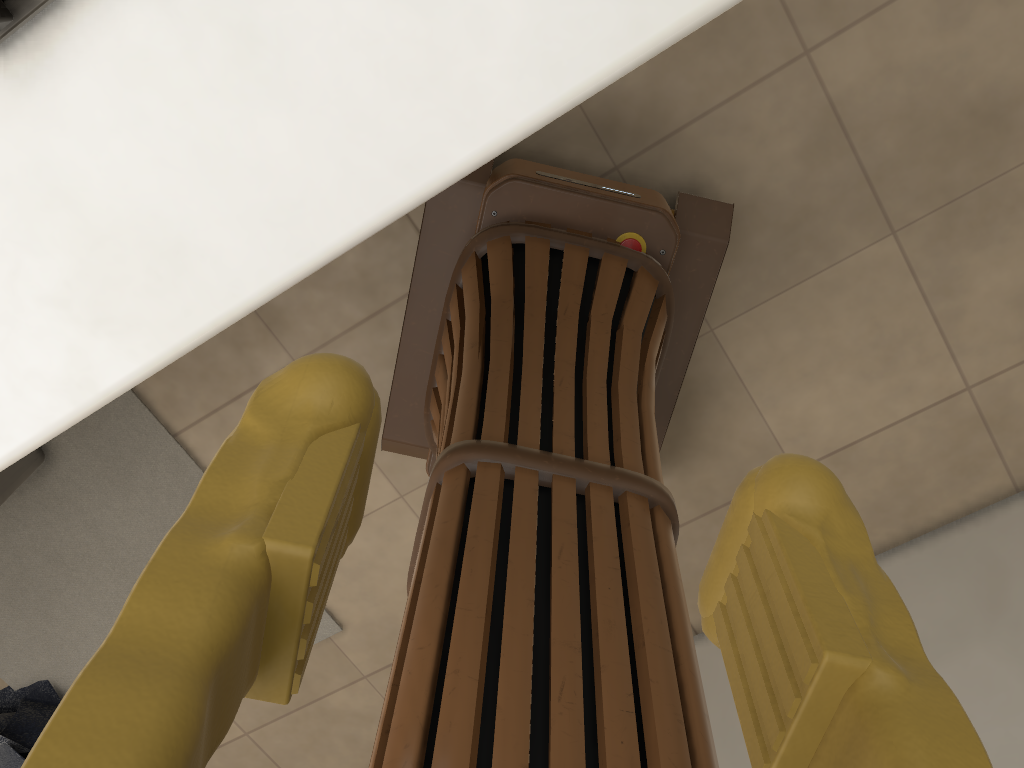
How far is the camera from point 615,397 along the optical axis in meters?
1.120

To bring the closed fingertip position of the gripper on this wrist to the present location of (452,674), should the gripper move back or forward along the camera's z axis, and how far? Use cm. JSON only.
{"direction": "forward", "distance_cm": 52.1}

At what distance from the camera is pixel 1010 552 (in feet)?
5.352

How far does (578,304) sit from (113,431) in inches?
38.86

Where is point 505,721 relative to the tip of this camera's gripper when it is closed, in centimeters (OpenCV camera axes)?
(-0.9, 20.7, 48.9)

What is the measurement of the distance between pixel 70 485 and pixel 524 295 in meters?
1.064

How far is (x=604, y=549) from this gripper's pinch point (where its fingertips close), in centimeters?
71.3

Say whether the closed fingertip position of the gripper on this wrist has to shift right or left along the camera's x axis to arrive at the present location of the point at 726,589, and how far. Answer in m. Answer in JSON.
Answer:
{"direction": "right", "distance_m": 0.025}

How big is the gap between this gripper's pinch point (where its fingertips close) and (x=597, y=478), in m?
0.802

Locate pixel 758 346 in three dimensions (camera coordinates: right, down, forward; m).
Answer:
(0.428, -0.065, 1.630)

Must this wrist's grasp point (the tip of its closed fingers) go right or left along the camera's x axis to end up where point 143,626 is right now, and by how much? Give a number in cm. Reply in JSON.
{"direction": "left", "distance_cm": 3.8}

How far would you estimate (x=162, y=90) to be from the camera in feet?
2.142

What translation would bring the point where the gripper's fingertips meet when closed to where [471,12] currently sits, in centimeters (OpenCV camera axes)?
(-3.2, -26.2, 48.7)

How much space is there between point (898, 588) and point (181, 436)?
135.2 centimetres

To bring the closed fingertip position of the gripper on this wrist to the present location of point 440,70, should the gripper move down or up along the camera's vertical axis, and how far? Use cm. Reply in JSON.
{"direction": "up", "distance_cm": 23.0}

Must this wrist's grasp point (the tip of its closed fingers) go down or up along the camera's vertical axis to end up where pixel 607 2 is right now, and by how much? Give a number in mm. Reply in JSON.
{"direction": "up", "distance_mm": 266}

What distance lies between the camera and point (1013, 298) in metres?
1.571

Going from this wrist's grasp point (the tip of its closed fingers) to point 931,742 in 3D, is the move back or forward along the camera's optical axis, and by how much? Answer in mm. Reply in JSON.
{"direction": "back", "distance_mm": 42}

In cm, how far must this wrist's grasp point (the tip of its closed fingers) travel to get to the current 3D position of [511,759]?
51.1

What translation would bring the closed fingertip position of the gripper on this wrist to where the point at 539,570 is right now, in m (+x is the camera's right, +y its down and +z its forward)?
(0.019, 0.146, 0.685)
